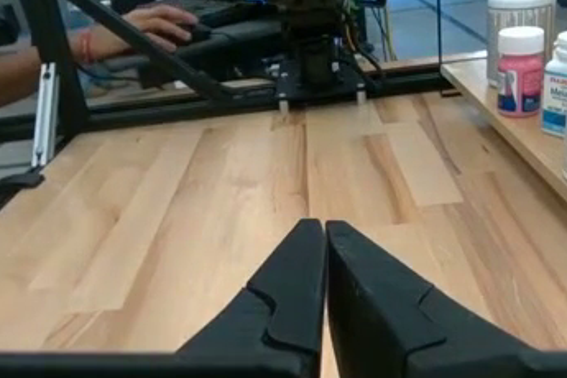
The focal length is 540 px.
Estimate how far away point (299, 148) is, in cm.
61.4
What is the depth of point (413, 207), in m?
0.462
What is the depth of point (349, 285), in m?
0.082
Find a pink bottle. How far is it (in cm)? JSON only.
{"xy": [520, 45], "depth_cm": 47.8}
